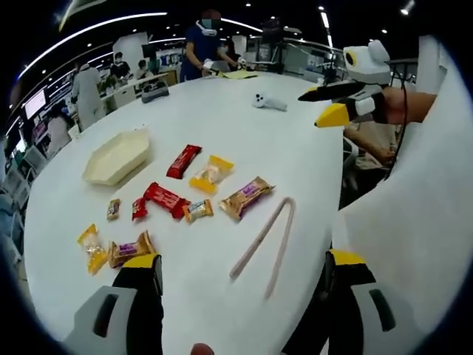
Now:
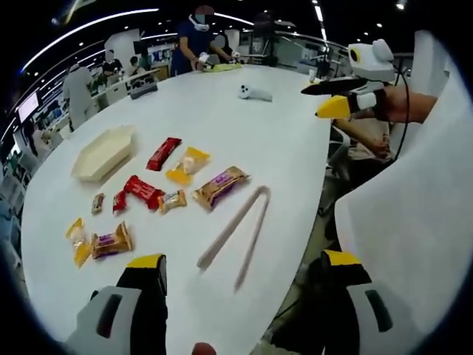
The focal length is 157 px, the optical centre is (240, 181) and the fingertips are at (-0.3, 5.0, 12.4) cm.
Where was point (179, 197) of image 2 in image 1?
[205, 206]
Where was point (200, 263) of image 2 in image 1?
[233, 273]
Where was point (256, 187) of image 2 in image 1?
[282, 198]
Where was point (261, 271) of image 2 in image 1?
[289, 279]
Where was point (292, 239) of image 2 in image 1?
[316, 249]
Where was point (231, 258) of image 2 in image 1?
[260, 267]
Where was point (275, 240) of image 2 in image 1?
[301, 250]
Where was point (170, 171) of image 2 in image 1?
[193, 180]
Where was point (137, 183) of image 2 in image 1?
[159, 190]
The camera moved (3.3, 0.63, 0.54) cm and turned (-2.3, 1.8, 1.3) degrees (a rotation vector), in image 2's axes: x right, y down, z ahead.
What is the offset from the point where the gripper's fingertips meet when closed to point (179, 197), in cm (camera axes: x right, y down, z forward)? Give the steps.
Same point in image 1: (205, 206)
Lens distortion: too large to triangulate
Estimated depth ≈ 21.4 cm
Right of the camera ≈ -8.9 cm
Down from the camera ≈ 2.2 cm
From the fingertips = (right, down, depth) - fingertips = (-8.9, 2.2, 21.4) - (-0.3, 5.0, 12.4) = (-8.6, -2.8, 9.0) cm
Between the fingers? no
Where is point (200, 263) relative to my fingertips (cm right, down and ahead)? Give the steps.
Same point in image 1: (233, 273)
Lens distortion: too large to triangulate
Estimated depth ≈ 15.1 cm
Right of the camera ≈ -4.4 cm
Down from the camera ≈ 8.9 cm
From the fingertips = (right, down, depth) - fingertips = (-4.4, 8.9, 15.1) - (-0.3, 5.0, 12.4) = (-4.1, 3.9, 2.7) cm
Between the fingers? no
